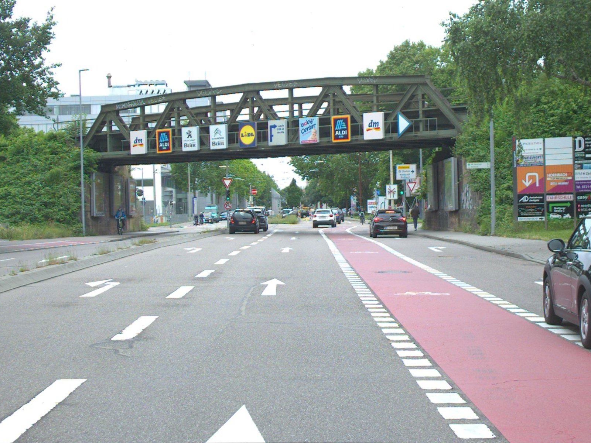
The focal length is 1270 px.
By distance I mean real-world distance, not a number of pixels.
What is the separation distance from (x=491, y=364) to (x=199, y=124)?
2634 inches

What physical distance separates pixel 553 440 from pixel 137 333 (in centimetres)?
739

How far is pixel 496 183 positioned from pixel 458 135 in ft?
28.8

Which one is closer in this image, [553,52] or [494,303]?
[494,303]

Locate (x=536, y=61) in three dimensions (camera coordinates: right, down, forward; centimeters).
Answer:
(708, -469, 3720)

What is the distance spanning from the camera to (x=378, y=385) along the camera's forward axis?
10643 mm

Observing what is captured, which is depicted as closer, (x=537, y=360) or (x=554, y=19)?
(x=537, y=360)

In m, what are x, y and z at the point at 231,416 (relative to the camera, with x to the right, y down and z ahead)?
(-0.46, 1.39, 9.07)

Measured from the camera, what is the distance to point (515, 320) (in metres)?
16.3

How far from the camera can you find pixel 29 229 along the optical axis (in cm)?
6964

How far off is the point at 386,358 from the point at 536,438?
13.7 feet

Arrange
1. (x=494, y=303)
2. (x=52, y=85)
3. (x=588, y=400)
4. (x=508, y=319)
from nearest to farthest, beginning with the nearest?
(x=588, y=400), (x=508, y=319), (x=494, y=303), (x=52, y=85)

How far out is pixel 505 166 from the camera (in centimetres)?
5400

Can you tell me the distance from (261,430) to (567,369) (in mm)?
4150

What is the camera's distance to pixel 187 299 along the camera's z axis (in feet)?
65.4

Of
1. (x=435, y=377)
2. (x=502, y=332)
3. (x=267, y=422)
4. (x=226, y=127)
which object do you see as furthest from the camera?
(x=226, y=127)

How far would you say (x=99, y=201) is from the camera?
79682 millimetres

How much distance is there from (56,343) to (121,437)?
233 inches

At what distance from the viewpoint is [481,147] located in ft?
207

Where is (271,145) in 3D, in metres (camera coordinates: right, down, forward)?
(-1.44, -4.50, 75.05)

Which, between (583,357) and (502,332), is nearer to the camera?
(583,357)

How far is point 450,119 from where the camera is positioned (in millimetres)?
69039

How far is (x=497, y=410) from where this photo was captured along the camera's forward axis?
30.9 feet
